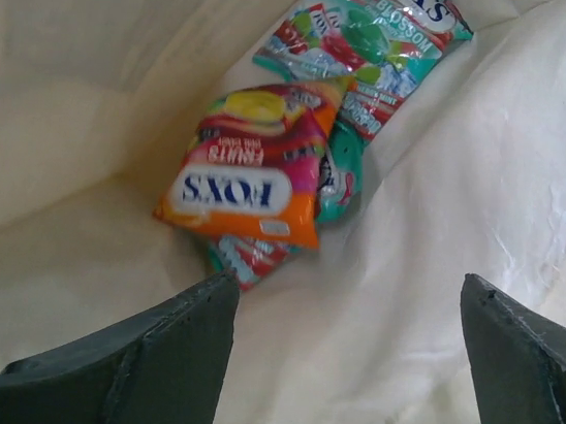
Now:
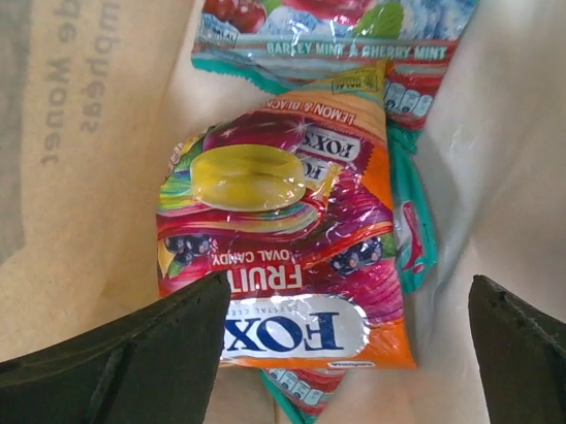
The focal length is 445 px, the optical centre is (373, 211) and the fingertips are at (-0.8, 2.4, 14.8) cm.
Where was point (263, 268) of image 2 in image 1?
[243, 149]
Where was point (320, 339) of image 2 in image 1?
[260, 201]
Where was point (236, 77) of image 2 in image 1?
[274, 75]
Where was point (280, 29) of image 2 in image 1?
[312, 58]
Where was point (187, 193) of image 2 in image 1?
[220, 107]
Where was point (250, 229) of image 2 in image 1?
[245, 128]
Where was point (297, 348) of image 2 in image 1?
[245, 204]
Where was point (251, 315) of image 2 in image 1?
[226, 177]
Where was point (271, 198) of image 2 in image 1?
[262, 116]
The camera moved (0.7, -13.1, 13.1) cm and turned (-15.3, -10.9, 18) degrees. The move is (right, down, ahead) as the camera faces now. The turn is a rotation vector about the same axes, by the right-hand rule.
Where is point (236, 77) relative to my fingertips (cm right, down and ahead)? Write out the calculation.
Same point in image 1: (274, 75)
Lens distortion: small
With the camera's turn undone = (274, 75) rotated by (15.3, 10.9, -18) degrees = (294, -32)
Parallax in y = -32 - 77 = -109 px
Pixels from centre = -32 - 211 = -243 px
Depth = (focal length × move down - pixels from centre × move ahead) / parallax = (445 × (-13.1) - (-243) × 13.1) / (-109) = (-5829.5 - (-3183.3)) / (-109) = -2646.2 / (-109) = 24.3 cm
Right of the camera = (x - centre x) × depth / focal length = (236 - 373) × 24.3 / 445 = -7.5 cm
Down from the camera = (y - centre y) × depth / focal length = (77 - 211) × 24.3 / 445 = -7.3 cm
From the fingertips = (right, down, depth) - fingertips = (-7.5, -7.3, 24.3) - (-0.8, 2.4, 14.8) = (-6.7, -9.7, 9.5) cm
Is that point where the fingertips would close? no
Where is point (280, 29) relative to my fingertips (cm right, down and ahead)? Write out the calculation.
Same point in image 1: (312, 58)
Lens distortion: small
With the camera's turn undone = (312, 58) rotated by (15.3, 10.9, -18) degrees = (324, -68)
Parallax in y = -68 - 29 = -97 px
Pixels from centre = -68 - 211 = -279 px
Depth = (focal length × move down - pixels from centre × move ahead) / parallax = (445 × (-13.1) - (-279) × 13.1) / (-97) = (-5829.5 - (-3654.9)) / (-97) = -2174.6 / (-97) = 22.4 cm
Right of the camera = (x - centre x) × depth / focal length = (280 - 373) × 22.4 / 445 = -4.7 cm
Down from the camera = (y - centre y) × depth / focal length = (29 - 211) × 22.4 / 445 = -9.2 cm
From the fingertips = (right, down, depth) - fingertips = (-4.7, -9.2, 22.4) - (-0.8, 2.4, 14.8) = (-3.9, -11.6, 7.6) cm
Is that point where the fingertips would close? no
